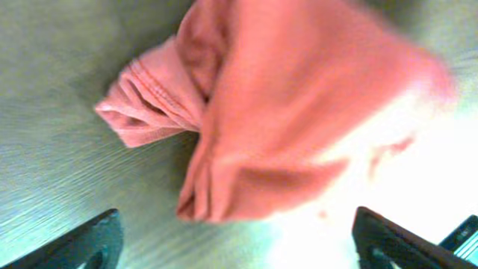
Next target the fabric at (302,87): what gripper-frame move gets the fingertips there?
1.7in right, 1.1in up, 3.6in forward.

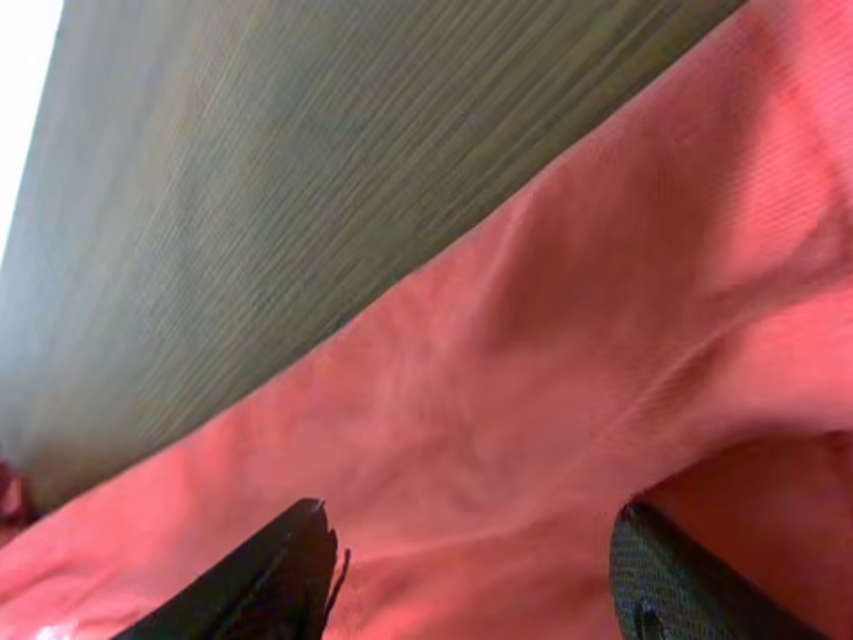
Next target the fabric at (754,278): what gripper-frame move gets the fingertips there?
1.5in right, 1.7in up, 0.1in forward.

